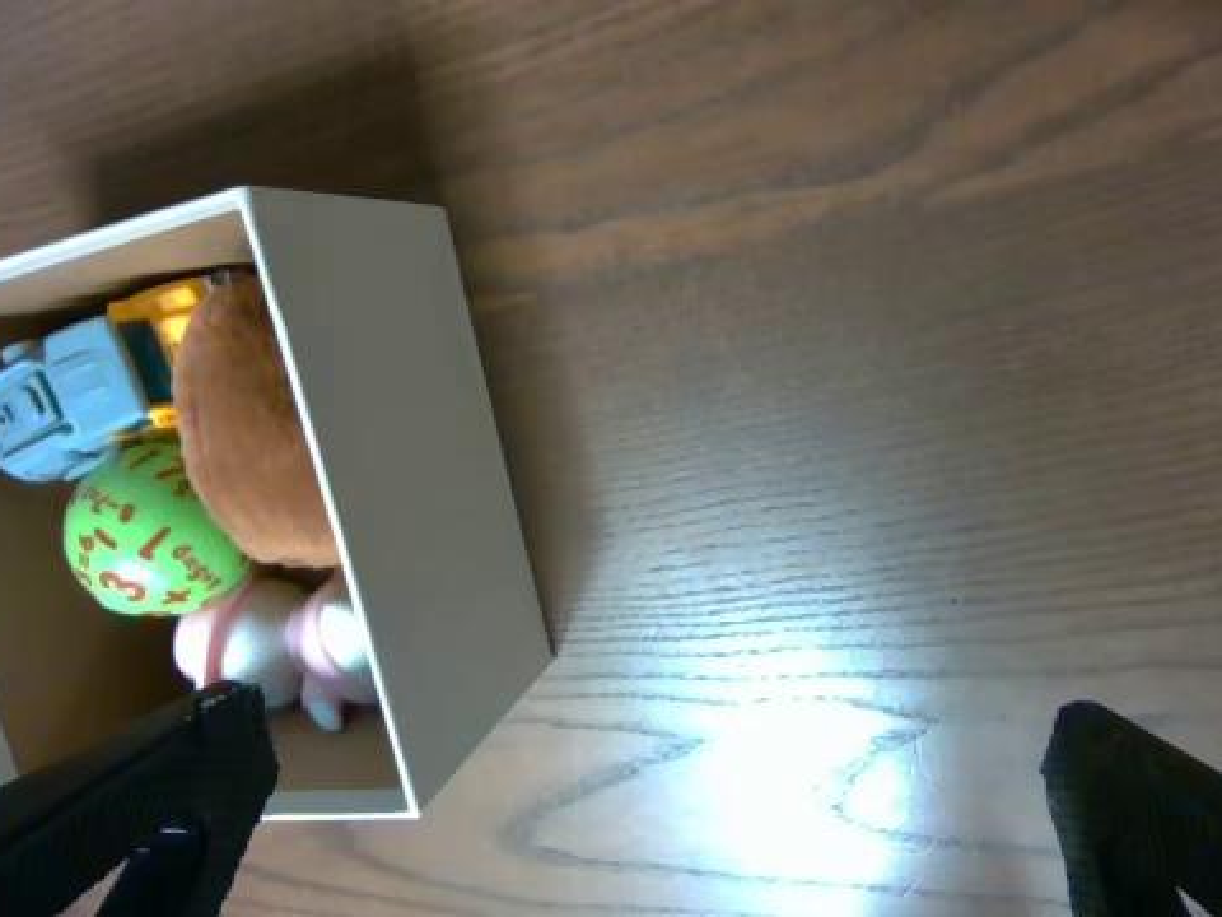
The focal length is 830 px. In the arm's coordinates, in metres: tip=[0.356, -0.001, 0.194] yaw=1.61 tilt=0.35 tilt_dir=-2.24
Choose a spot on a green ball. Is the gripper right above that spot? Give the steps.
Green ball: pixel (154, 556)
Spot straight below the gripper: (813, 439)
Error right in the image ≈ -0.226 m
Error up in the image ≈ -0.043 m
Image right, in the arm's axes = (cos(yaw), sin(yaw)) = (cos(1.61), sin(1.61)) = (-0.039, 0.999)
Image up, in the arm's axes = (-sin(yaw), cos(yaw)) = (-0.999, -0.039)
Move = error right × image right + error up × image up = -0.226 × (-0.039, 0.999) + (-0.043) × (-0.999, -0.039) = (0.052, -0.224) m
Goal = tip + move = (0.356, -0.001) + (0.052, -0.224) = (0.408, -0.225) m
Length of the move = √(0.052² + (-0.224)²) = 0.230 m
Lined up (within 0.02 m)? 0.230 ≥ 0.02, so no
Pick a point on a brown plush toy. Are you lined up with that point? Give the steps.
Brown plush toy: pixel (248, 462)
Spot straight below the gripper: (813, 439)
Error right in the image ≈ -0.164 m
Error up in the image ≈ -0.001 m
Image right, in the arm's axes = (cos(yaw), sin(yaw)) = (cos(1.61), sin(1.61)) = (-0.039, 0.999)
Image up, in the arm's axes = (-sin(yaw), cos(yaw)) = (-0.999, -0.039)
Move = error right × image right + error up × image up = -0.164 × (-0.039, 0.999) + (-0.001) × (-0.999, -0.039) = (0.007, -0.164) m
Goal = tip + move = (0.356, -0.001) + (0.007, -0.164) = (0.363, -0.165) m
Length of the move = √(0.007² + (-0.164)²) = 0.164 m
Lined up (within 0.02 m)? 0.164 ≥ 0.02, so no
